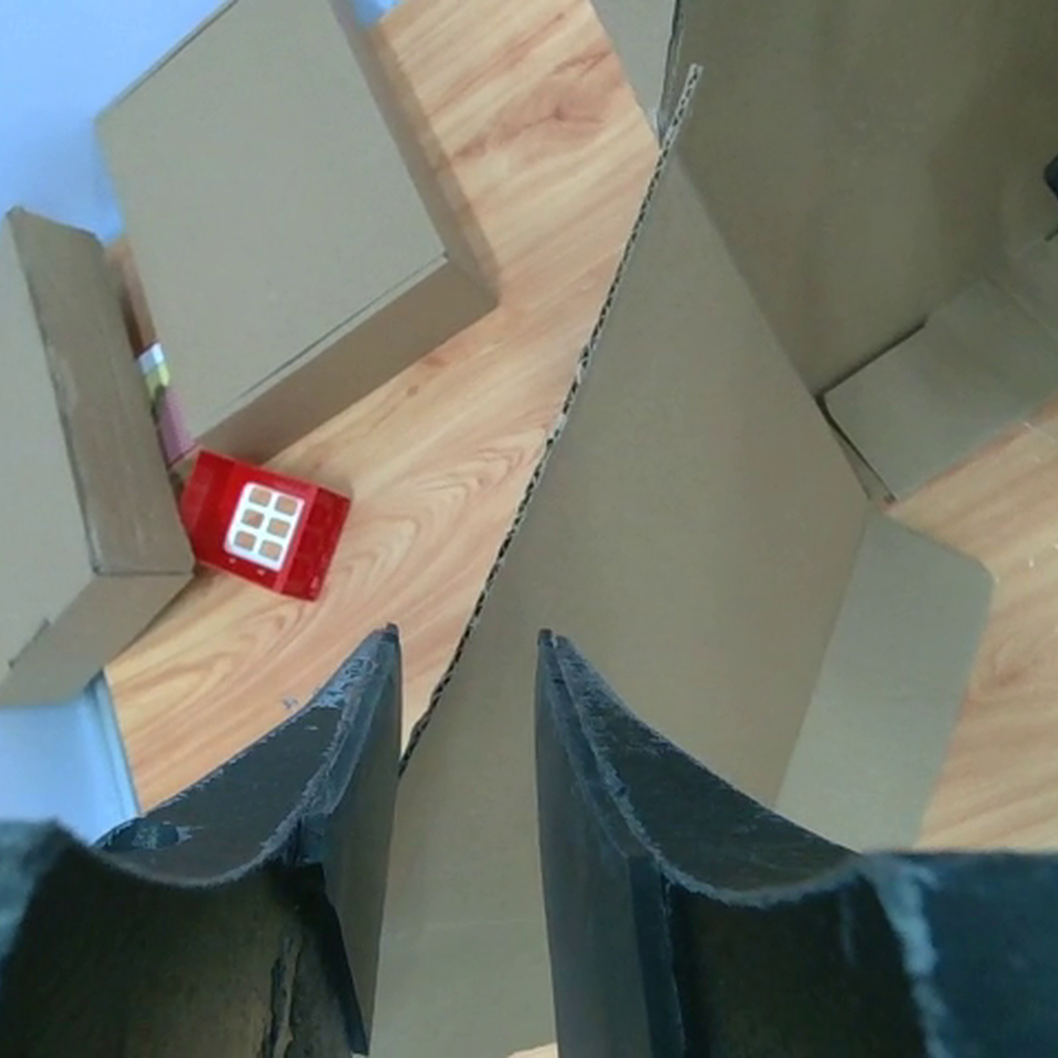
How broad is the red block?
2.5 inches
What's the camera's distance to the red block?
21.7 inches
